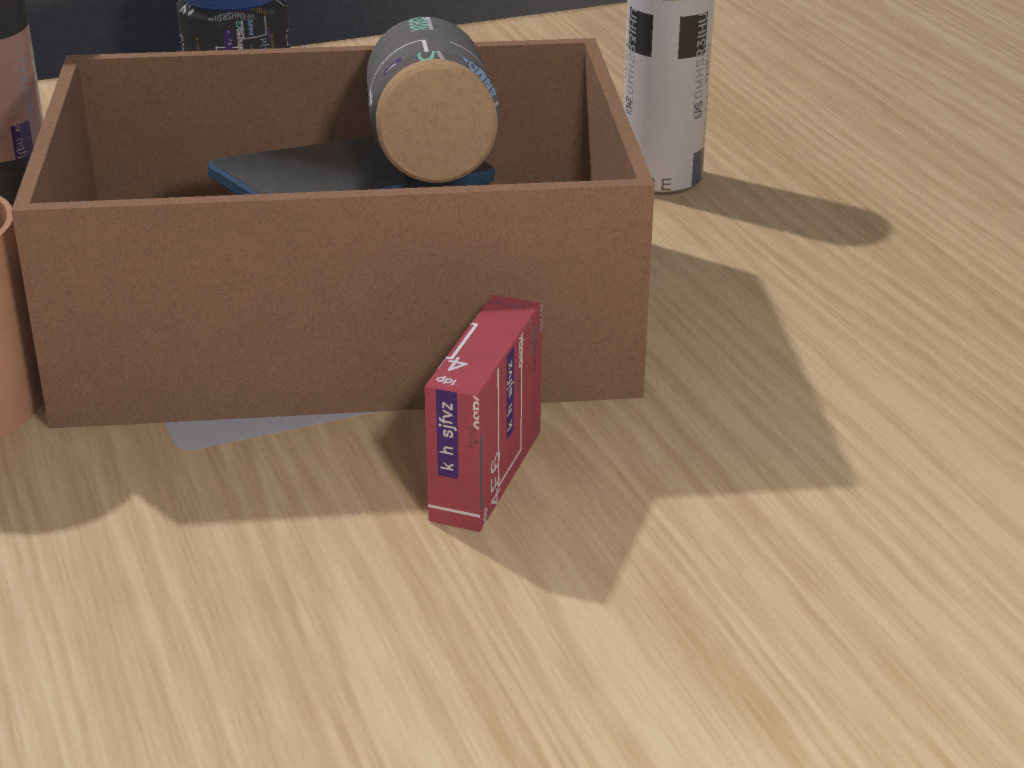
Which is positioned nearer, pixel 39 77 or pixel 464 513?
pixel 464 513

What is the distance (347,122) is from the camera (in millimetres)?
966

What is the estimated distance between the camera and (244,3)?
109.2 cm

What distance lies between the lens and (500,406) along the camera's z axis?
753 mm

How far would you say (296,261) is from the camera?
0.795 metres

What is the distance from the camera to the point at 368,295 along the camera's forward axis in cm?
80.9

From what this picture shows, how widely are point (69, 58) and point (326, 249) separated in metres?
0.242

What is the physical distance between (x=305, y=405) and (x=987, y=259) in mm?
423

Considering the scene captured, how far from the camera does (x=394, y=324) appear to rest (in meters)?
0.819

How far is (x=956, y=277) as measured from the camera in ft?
3.179

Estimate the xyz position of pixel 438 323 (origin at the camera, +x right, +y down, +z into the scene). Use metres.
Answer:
(-0.036, -0.030, 0.821)

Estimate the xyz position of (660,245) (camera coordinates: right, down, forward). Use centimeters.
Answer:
(8.9, -8.3, 100.3)

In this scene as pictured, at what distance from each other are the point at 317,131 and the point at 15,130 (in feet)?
0.620

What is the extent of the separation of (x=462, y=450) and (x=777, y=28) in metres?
0.705

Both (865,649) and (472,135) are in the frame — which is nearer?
(865,649)

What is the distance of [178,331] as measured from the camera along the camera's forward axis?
2.654 feet

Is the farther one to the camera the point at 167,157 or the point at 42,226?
the point at 167,157
